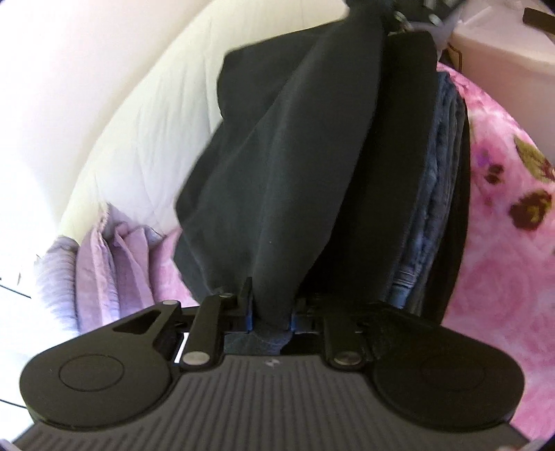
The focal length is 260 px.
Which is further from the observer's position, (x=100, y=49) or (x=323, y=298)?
(x=100, y=49)

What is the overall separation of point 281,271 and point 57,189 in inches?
32.92

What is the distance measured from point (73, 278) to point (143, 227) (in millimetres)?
220

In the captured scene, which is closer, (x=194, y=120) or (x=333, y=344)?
(x=333, y=344)

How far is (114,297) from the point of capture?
17.88 inches

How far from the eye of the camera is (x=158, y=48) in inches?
16.28

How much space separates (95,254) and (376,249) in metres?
0.56

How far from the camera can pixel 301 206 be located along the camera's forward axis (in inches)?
4.14

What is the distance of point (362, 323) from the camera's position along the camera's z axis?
0.08 metres

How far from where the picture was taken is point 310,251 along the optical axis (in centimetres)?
10.4

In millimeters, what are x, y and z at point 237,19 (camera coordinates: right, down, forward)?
(-54, -311, 308)

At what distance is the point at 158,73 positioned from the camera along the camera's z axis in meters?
0.37

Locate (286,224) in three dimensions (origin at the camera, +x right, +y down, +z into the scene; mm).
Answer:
(6, 2, 106)

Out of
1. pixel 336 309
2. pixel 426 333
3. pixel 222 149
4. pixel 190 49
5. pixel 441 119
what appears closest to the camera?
pixel 426 333

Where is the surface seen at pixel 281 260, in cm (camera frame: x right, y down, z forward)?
(0.4, 1.6, 10.6)

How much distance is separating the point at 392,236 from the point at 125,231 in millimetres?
597

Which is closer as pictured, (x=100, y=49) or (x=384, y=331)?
(x=384, y=331)

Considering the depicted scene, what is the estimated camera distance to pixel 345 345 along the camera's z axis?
0.210 ft

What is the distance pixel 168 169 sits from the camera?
18.23 inches

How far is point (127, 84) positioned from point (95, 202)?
0.28 meters

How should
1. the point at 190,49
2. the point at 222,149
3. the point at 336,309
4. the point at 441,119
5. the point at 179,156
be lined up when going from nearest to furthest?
the point at 336,309 → the point at 441,119 → the point at 222,149 → the point at 190,49 → the point at 179,156

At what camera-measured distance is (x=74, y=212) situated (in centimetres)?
53.8

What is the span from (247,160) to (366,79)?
0.424ft
